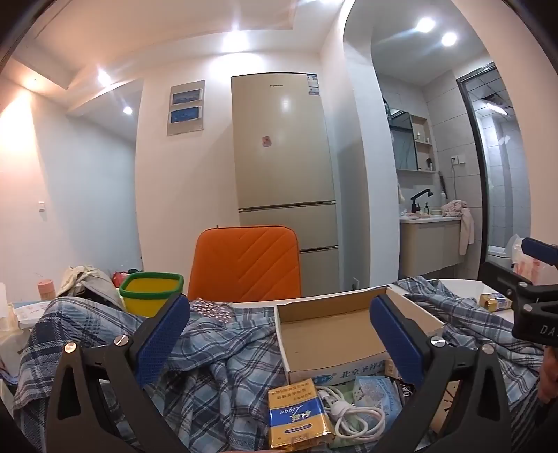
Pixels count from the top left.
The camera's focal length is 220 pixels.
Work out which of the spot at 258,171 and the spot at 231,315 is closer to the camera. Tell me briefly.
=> The spot at 231,315 sits closer.
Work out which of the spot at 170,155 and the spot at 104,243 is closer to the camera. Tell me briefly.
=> The spot at 170,155 sits closer.
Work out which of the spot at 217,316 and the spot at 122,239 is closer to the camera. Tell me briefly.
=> The spot at 217,316 sits closer.
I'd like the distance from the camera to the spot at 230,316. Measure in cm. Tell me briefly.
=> Roughly 41.7 cm from the viewpoint.
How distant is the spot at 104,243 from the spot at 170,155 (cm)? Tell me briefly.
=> Best guess: 192.0 cm.
